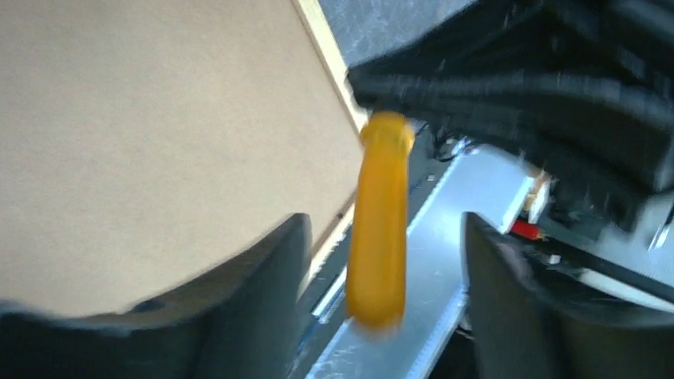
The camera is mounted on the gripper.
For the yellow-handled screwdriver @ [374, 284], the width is 1.5 cm.
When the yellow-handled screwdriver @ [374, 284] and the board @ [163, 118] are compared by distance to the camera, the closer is the yellow-handled screwdriver.
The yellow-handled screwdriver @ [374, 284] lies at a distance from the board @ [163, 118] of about 19.3 cm.
